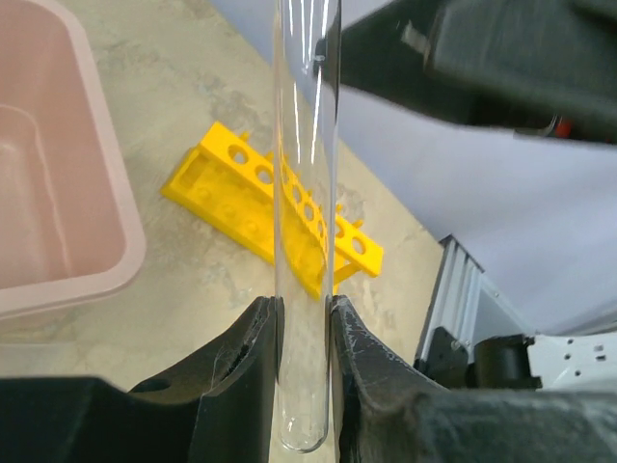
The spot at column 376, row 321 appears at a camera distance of 54.7 cm.
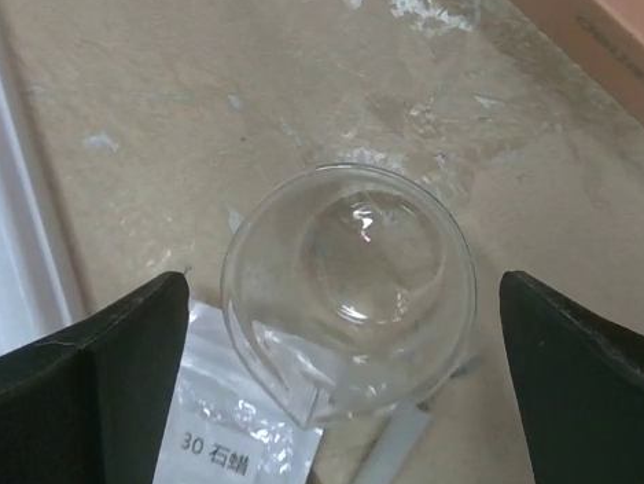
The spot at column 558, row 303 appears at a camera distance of 11.4 cm.
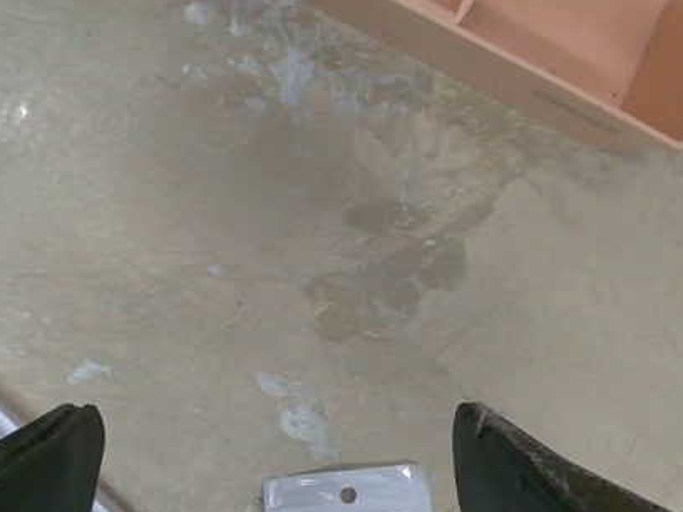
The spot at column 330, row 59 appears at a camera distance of 23.0 cm.
